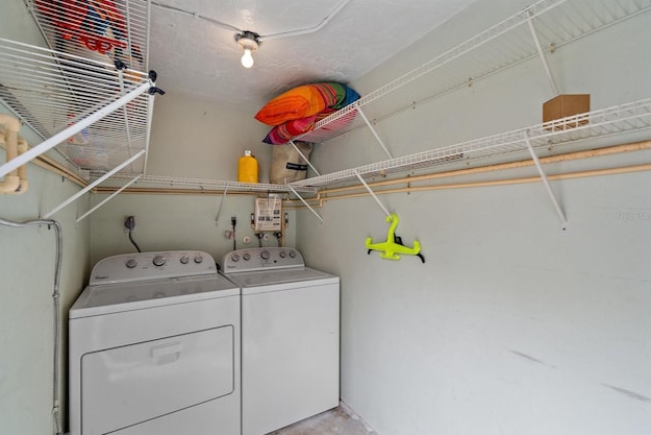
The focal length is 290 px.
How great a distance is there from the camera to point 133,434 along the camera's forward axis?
1.53 metres

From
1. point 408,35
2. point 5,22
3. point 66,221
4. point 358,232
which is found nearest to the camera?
point 5,22

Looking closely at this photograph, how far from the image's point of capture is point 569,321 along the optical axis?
1102 mm

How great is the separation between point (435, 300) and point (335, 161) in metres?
1.35

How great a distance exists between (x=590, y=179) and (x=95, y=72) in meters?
1.63

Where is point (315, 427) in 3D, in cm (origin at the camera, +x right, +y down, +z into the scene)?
(-8, 151, 207)

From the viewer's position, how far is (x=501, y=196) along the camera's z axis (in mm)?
1307

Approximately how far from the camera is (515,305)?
4.14 feet

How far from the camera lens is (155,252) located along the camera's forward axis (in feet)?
6.90

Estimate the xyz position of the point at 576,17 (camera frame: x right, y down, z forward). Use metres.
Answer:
(0.93, -0.74, 1.06)

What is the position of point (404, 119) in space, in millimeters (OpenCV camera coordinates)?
(488, -607, 1774)

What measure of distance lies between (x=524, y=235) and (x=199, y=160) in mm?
2421

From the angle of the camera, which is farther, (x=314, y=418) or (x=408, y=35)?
(x=314, y=418)

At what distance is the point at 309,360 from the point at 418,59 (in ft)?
6.98

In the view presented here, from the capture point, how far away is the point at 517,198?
1.25 meters

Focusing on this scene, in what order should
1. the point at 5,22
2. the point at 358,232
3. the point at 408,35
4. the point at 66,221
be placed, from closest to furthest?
the point at 5,22
the point at 66,221
the point at 408,35
the point at 358,232

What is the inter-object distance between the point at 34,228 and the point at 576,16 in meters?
2.11

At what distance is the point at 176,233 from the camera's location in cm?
241

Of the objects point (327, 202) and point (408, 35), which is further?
point (327, 202)

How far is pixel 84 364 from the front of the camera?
4.63 feet

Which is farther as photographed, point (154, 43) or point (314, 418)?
point (314, 418)

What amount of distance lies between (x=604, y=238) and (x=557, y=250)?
0.15m

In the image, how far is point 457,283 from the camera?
1.49m
